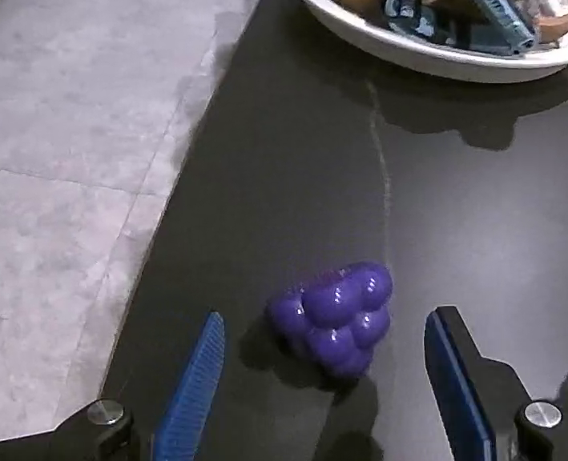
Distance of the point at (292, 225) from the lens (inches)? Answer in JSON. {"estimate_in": 7.3}
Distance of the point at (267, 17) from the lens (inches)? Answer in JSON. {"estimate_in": 10.3}
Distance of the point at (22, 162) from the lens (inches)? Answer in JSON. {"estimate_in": 29.6}
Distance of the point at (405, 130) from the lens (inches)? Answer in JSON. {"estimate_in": 8.3}
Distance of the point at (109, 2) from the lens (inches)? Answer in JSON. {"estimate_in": 40.1}
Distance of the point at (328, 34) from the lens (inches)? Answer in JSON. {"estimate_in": 9.9}
